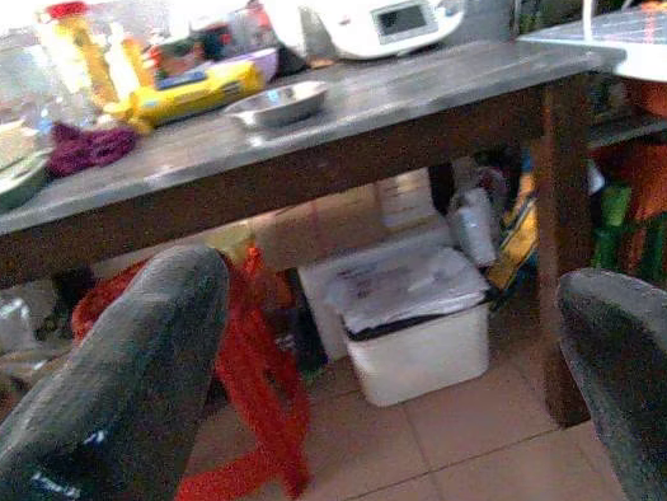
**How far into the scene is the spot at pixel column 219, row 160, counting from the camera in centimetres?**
around 61.4 centimetres

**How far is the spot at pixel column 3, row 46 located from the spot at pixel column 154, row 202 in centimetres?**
around 71.6 centimetres

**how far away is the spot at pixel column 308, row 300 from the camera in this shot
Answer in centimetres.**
around 121.6 centimetres

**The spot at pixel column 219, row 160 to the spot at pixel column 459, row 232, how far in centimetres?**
around 69.5 centimetres

